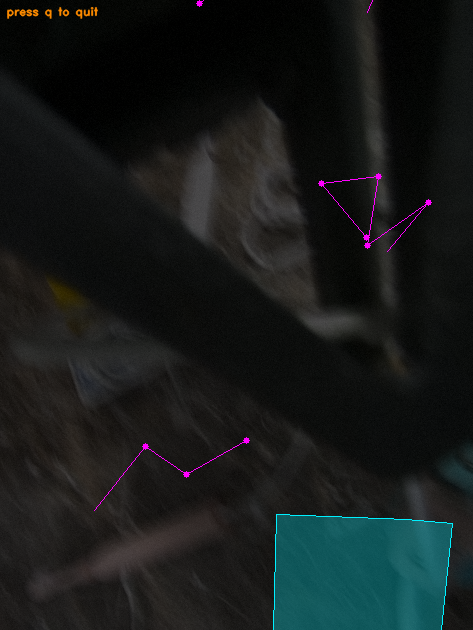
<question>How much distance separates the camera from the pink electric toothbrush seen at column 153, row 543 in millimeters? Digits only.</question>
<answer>281</answer>
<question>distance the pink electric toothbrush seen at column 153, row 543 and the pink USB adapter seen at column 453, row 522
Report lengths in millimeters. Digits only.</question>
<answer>224</answer>
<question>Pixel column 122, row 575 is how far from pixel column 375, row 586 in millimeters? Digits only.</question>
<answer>212</answer>
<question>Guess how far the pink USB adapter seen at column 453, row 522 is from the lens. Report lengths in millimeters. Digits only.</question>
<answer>153</answer>
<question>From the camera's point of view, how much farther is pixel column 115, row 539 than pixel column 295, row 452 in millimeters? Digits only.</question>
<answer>63</answer>
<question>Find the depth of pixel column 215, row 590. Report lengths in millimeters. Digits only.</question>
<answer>273</answer>
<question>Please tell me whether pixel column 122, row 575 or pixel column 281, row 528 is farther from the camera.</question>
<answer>pixel column 122, row 575</answer>
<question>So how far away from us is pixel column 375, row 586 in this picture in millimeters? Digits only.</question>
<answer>227</answer>
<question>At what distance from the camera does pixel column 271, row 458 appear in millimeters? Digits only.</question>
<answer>270</answer>
